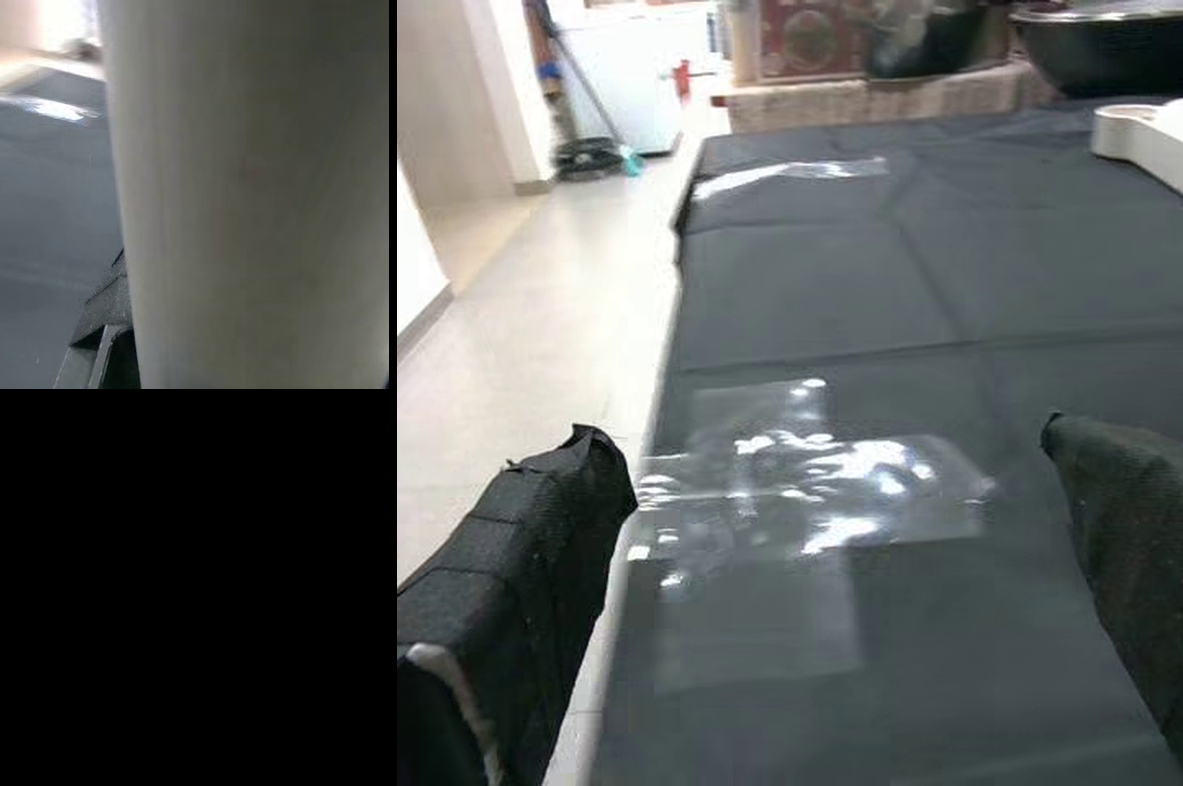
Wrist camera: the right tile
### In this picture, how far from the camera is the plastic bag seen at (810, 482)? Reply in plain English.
From the viewpoint of this photo, the plastic bag seen at (810, 482) is 25.1 cm away.

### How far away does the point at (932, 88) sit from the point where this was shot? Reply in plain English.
The distance from the camera to the point at (932, 88) is 102.4 cm.

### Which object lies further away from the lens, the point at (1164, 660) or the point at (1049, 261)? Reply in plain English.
Between the point at (1164, 660) and the point at (1049, 261), the object deeper in the scene is the point at (1049, 261).

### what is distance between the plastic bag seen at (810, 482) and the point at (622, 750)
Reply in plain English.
Taking depth into account, the plastic bag seen at (810, 482) and the point at (622, 750) are 11.0 cm apart.

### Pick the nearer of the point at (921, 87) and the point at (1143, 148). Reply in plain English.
The nearer to the camera, of the point at (921, 87) and the point at (1143, 148), is the point at (1143, 148).

